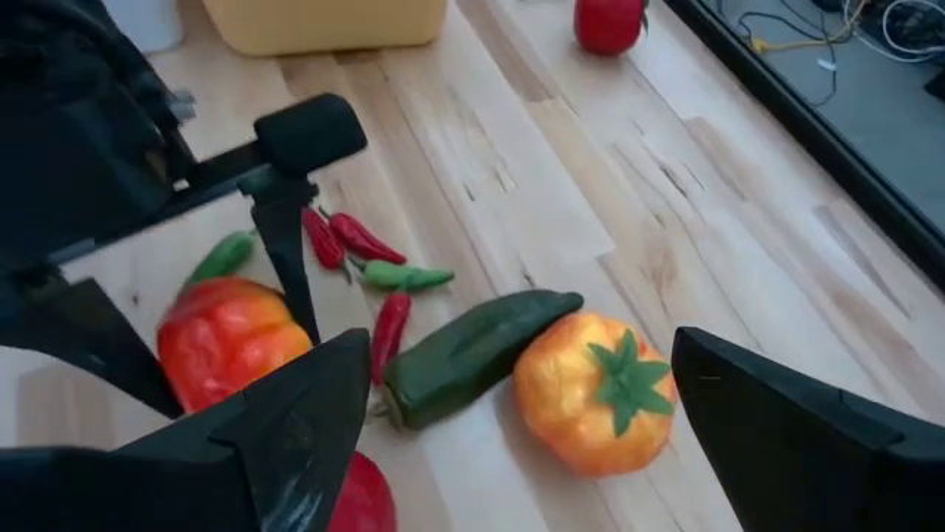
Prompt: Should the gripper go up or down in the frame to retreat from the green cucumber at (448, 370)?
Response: up

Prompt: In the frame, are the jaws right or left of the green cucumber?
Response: right

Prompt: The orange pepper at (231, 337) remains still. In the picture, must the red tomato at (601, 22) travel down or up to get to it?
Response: down

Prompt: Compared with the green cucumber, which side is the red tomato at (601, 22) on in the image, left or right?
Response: right

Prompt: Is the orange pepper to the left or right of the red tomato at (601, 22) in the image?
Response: left

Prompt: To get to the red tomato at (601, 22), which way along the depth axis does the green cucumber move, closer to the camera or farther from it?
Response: farther

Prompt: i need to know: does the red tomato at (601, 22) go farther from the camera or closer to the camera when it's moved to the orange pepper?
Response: closer

